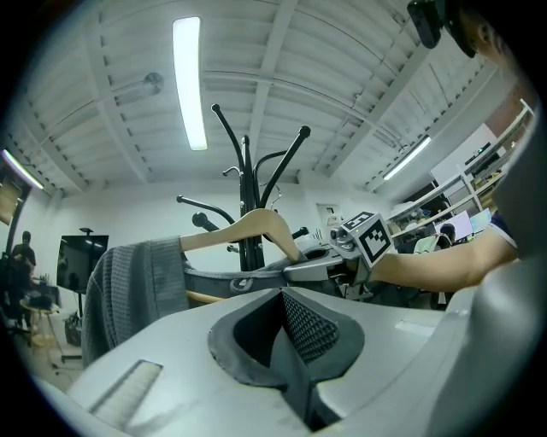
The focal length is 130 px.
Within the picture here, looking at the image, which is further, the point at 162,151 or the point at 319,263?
the point at 162,151

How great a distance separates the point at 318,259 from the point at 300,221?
5.400ft

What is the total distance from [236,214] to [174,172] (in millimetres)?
1267

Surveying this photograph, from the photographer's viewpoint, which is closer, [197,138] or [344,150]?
[197,138]

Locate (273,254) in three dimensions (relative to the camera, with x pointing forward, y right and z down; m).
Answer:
(1.547, -0.030, 0.423)

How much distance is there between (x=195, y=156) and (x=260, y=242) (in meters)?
1.91

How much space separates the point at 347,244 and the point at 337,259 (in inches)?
1.17

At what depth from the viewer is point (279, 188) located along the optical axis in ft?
6.67

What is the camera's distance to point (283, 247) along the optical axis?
21.7 cm

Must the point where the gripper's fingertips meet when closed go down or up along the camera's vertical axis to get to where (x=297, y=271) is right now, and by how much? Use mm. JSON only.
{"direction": "down", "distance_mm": 30}

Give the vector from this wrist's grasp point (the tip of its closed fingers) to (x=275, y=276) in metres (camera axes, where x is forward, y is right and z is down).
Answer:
(0.100, -0.008, 0.042)

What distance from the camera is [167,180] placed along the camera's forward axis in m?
1.60

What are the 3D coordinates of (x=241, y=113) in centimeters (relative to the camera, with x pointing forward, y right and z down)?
(115.9, -37.4, -117.5)

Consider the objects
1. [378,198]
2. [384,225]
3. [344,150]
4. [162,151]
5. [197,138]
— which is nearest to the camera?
[384,225]

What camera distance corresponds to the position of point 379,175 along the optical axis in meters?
2.45

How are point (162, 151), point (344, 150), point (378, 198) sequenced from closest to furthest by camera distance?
point (162, 151) < point (344, 150) < point (378, 198)

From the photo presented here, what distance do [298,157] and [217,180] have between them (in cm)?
130.2

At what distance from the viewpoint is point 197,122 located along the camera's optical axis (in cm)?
83.2

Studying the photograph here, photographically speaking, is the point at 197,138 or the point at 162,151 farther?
the point at 162,151

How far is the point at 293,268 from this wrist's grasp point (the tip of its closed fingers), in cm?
9.9

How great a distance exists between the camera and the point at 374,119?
1.15 m

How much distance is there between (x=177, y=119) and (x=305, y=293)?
187.2 centimetres

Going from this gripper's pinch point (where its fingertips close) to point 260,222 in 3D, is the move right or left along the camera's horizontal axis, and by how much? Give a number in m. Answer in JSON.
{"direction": "left", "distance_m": 0.033}

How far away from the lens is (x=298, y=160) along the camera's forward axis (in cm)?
193.9

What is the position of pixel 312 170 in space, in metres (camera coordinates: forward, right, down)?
(2.172, 0.658, -0.897)

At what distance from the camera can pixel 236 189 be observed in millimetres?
1830

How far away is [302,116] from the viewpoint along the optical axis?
4.174 feet
